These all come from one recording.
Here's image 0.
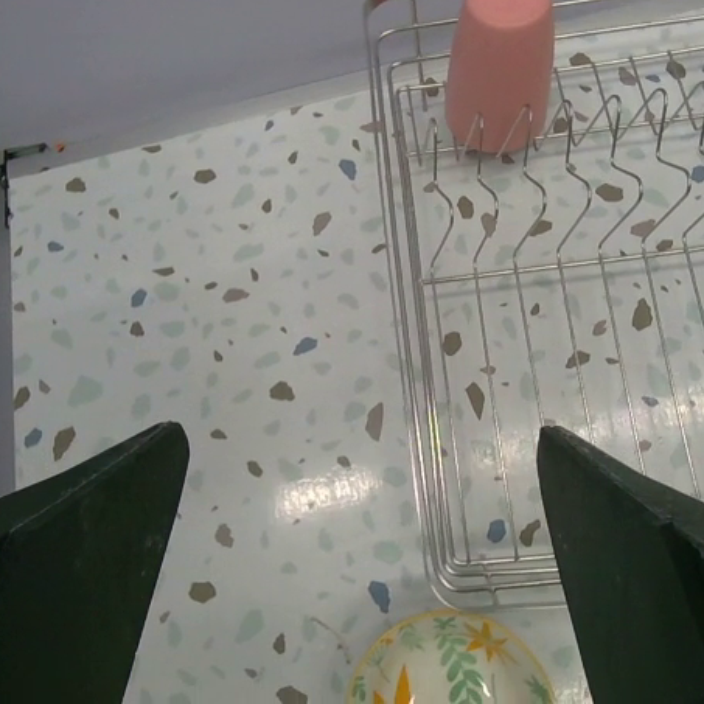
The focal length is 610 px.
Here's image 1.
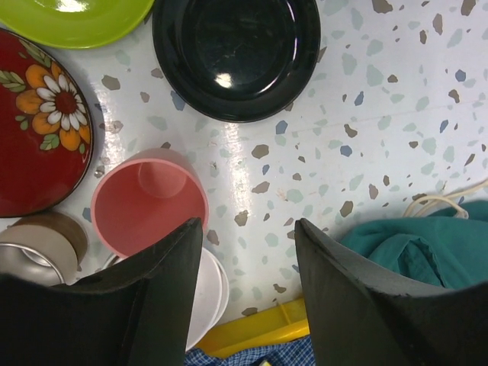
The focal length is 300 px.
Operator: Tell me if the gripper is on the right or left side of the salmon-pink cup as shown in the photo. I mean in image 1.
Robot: Right.
